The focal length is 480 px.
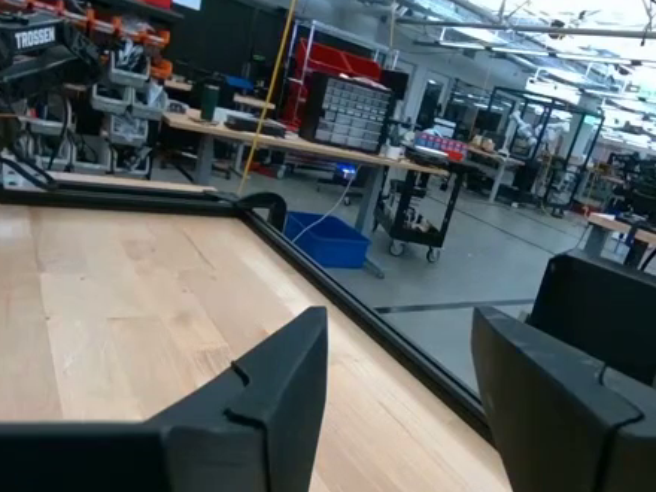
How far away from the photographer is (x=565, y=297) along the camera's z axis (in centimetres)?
194.0

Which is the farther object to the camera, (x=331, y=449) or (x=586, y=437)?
(x=331, y=449)

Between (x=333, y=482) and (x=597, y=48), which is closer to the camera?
(x=333, y=482)

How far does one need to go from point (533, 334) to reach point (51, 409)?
1.064 feet

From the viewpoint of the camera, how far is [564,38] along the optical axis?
476.8cm

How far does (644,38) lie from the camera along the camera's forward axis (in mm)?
4281

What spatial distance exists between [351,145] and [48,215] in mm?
2713

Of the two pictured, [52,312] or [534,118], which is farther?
[534,118]

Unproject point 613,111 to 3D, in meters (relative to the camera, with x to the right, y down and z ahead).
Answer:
(2.935, -1.387, 4.793)

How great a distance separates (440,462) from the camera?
1.172 feet

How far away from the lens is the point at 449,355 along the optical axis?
100.70 inches

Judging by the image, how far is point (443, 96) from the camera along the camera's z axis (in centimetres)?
525.3

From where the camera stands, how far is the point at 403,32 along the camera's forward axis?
17.325 ft

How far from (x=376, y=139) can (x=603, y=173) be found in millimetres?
2943

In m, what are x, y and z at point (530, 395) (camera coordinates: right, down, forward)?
(0.033, 0.024, 0.076)

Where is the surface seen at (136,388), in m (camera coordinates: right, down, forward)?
(-0.136, 0.102, 0.351)

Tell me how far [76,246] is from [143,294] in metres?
0.112

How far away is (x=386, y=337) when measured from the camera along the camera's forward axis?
503 mm

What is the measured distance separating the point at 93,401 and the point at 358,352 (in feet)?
0.770

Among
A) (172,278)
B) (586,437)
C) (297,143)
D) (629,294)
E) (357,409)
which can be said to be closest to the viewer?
(586,437)

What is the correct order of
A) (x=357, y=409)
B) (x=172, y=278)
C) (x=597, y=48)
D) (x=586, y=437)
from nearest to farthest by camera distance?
(x=586, y=437)
(x=357, y=409)
(x=172, y=278)
(x=597, y=48)

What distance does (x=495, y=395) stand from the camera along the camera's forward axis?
9.0 centimetres

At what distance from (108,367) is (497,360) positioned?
0.343 metres
